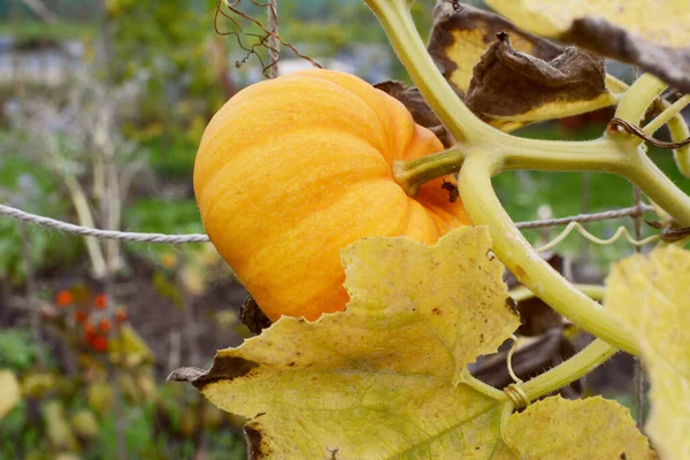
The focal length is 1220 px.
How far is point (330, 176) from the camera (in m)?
0.647
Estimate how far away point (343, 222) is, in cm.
63.3
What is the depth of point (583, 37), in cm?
49.4
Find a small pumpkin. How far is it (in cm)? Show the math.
Pixel: (312, 184)
Endpoints: (213, 242), (420, 127)
Apparent span = √((420 - 213)² + (242 - 127)²) = 237 px
Physical span ≈ 12.6 cm
Depth = focal length · physical span / apparent span = 1220 · 12.6 / 237 = 64.9 cm
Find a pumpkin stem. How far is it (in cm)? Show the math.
Pixel: (427, 168)
Endpoints: (393, 179), (465, 154)
Apparent span = √((465 - 393)² + (179 - 154)²) = 76 px
Physical span ≈ 4.1 cm
Depth = focal length · physical span / apparent span = 1220 · 4.1 / 76 = 65.8 cm
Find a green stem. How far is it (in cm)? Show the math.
Pixel: (527, 254)
Endpoints: (460, 171), (630, 353)
Apparent span = √((630 - 460)² + (353 - 171)²) = 249 px
Physical span ≈ 12.0 cm
Depth = focal length · physical span / apparent span = 1220 · 12.0 / 249 = 58.8 cm
